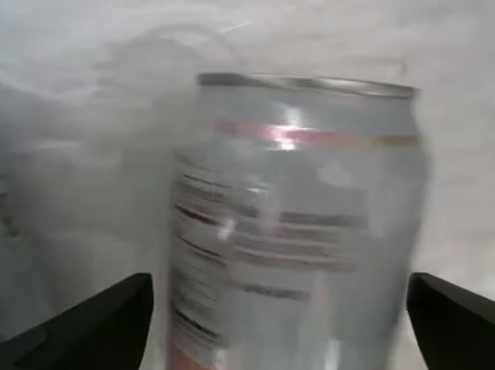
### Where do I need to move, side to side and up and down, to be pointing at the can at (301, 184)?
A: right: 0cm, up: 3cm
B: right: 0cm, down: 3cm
A

